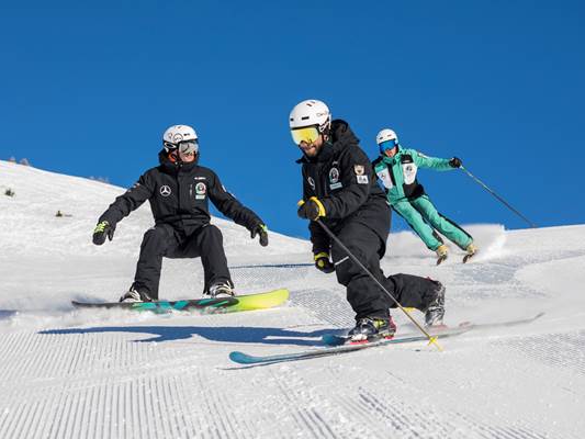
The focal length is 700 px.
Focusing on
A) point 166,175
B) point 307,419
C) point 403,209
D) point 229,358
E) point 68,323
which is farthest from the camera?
point 403,209

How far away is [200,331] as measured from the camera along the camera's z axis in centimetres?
516

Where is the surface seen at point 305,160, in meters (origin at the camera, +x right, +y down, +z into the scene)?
(0.09, -0.42, 4.98)

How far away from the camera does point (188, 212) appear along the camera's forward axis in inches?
281

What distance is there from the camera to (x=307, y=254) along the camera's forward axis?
12.8 meters

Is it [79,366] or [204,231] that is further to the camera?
[204,231]

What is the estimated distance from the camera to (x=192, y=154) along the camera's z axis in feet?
23.7

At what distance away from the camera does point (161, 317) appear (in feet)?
19.9

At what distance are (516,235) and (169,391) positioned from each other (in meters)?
10.7

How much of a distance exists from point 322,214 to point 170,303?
7.75ft

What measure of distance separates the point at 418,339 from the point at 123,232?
36.6 feet

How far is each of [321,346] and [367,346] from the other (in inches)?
18.4

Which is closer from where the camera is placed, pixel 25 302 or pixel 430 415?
pixel 430 415

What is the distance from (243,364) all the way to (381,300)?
1188 millimetres

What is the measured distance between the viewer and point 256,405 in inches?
111

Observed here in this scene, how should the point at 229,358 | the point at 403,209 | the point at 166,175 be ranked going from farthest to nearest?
the point at 403,209, the point at 166,175, the point at 229,358

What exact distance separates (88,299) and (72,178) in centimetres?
1466

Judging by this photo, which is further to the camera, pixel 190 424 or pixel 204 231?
pixel 204 231

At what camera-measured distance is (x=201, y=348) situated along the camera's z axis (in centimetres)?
438

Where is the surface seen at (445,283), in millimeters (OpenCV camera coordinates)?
(1604, 675, 7389)

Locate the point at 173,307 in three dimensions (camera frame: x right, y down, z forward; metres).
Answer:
(-1.04, 0.78, 6.17)

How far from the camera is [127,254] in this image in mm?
13526

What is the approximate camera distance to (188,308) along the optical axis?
618 cm
